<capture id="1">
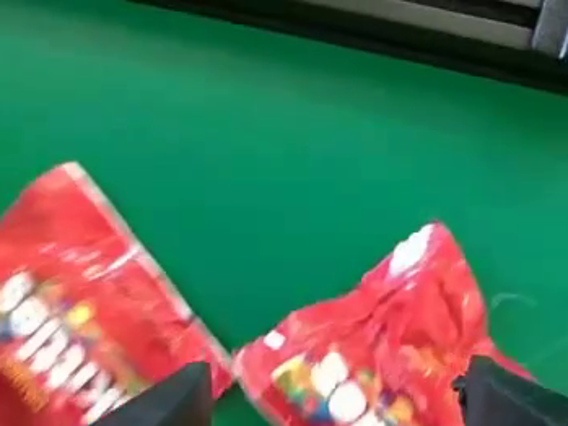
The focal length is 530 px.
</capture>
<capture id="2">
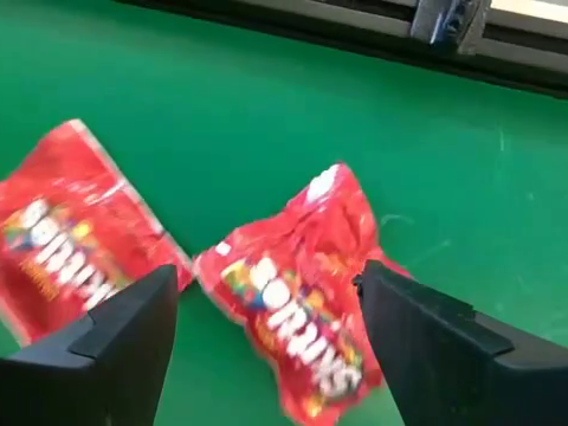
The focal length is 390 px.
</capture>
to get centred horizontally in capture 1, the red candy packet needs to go right.
